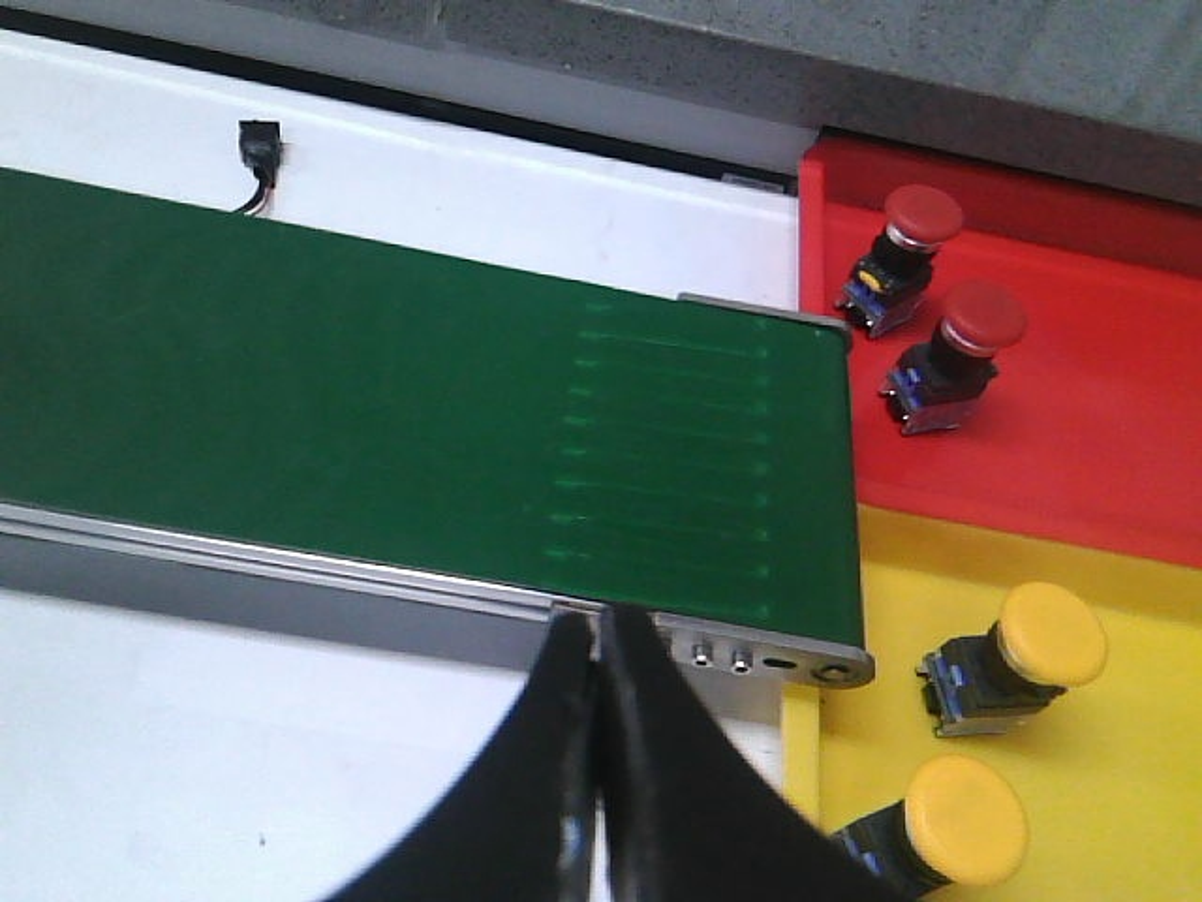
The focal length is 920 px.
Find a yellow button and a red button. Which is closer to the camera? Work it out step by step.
Yellow button: at (966, 822), depth ~ 28.1 cm
Red button: at (921, 211), depth ~ 44.5 cm
Depths: 28.1 < 44.5
Answer: yellow button
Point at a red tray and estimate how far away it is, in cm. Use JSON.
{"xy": [1078, 451], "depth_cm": 46.8}
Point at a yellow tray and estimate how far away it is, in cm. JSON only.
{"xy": [1103, 769], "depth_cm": 37.4}
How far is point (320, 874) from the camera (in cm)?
31.7
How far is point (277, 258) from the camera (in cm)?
38.1
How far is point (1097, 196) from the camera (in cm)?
52.8
